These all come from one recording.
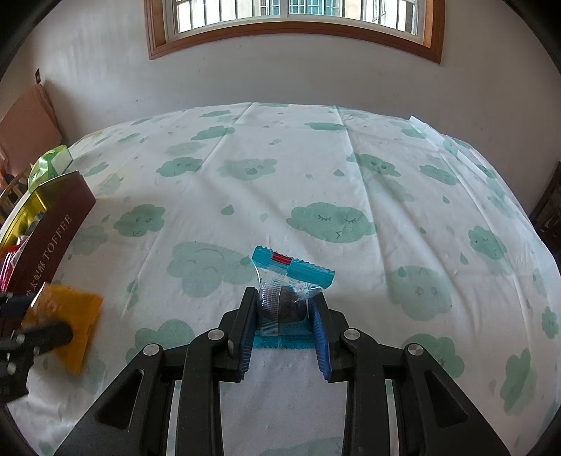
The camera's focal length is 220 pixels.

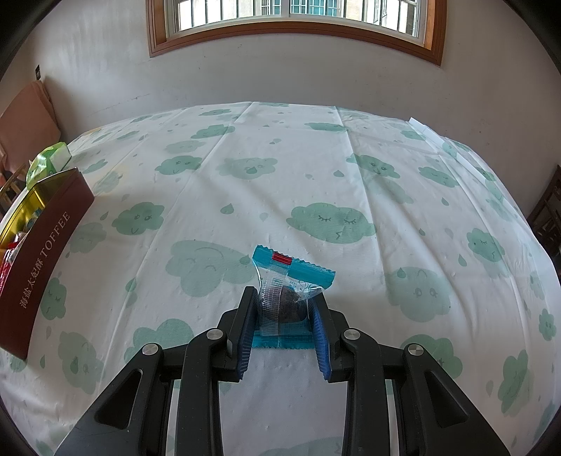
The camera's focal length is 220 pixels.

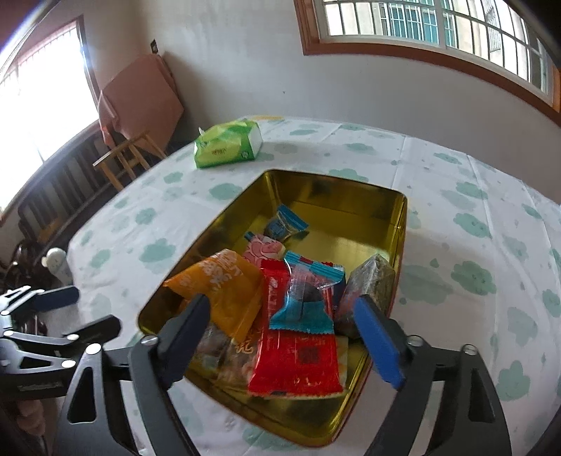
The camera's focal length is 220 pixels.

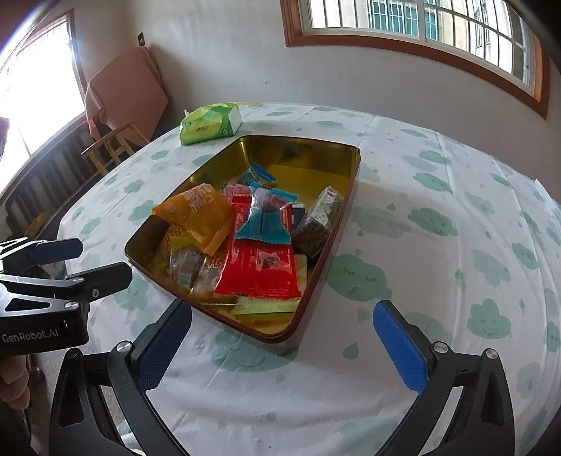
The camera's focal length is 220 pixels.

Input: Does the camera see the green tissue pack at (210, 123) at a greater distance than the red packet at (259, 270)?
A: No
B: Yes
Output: B: Yes
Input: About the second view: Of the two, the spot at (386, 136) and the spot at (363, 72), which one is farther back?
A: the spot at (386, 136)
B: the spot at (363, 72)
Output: B: the spot at (363, 72)
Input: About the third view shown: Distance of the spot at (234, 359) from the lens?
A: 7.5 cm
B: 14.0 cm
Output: B: 14.0 cm
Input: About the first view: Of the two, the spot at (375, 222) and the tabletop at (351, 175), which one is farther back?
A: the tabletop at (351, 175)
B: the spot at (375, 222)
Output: A: the tabletop at (351, 175)
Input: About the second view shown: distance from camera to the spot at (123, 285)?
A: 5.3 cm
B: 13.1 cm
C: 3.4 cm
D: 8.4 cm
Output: B: 13.1 cm
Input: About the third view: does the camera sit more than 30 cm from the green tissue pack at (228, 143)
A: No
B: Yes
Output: B: Yes
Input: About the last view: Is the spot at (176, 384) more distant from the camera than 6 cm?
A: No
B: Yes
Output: B: Yes
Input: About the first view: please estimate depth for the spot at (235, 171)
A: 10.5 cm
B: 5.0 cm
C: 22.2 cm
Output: C: 22.2 cm
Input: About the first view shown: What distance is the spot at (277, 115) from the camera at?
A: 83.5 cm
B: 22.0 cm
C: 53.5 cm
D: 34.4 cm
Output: D: 34.4 cm
